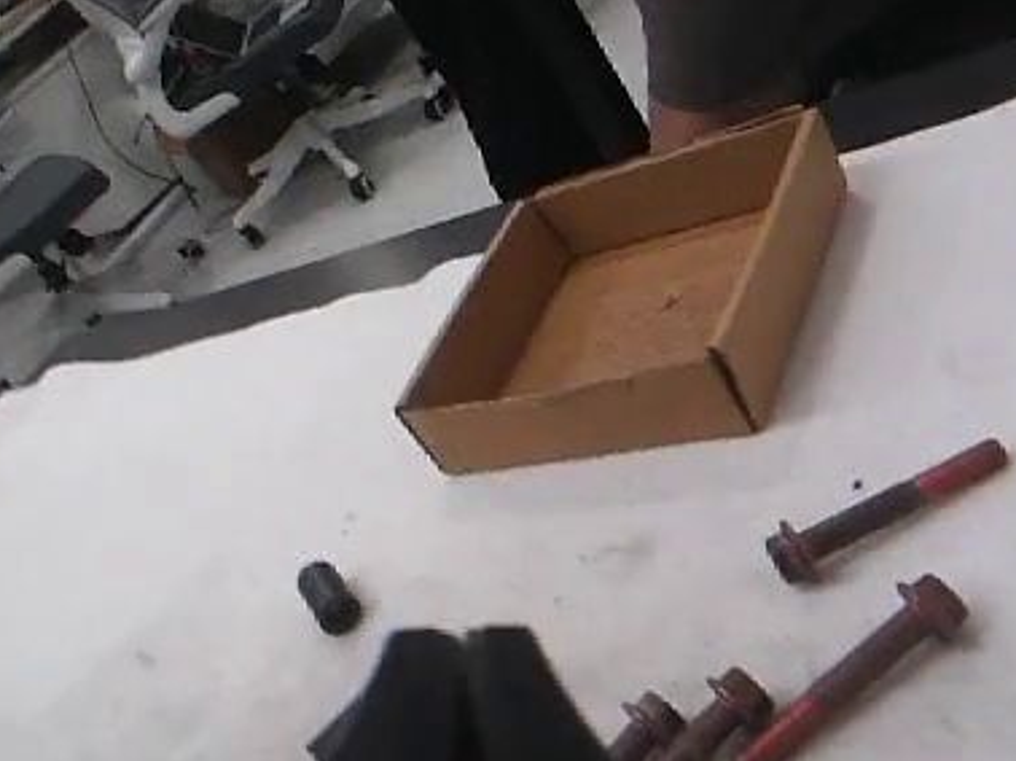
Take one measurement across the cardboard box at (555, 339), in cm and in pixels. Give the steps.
True size ≈ 17.2 cm
Opposite edges: (409, 385), (822, 257)
Apparent size = sqrt((822 - 409)^2 + (385 - 257)^2) = 432 px
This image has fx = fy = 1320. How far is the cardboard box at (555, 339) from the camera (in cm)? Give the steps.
Distance = focal length * true size / apparent size = 1320 * 17.2 / 432 = 52.6 cm
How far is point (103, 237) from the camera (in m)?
3.360
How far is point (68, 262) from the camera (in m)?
3.301
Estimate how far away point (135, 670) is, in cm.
53.5
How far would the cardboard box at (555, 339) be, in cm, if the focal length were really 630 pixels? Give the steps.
Distance = focal length * true size / apparent size = 630 * 17.2 / 432 = 25.1 cm
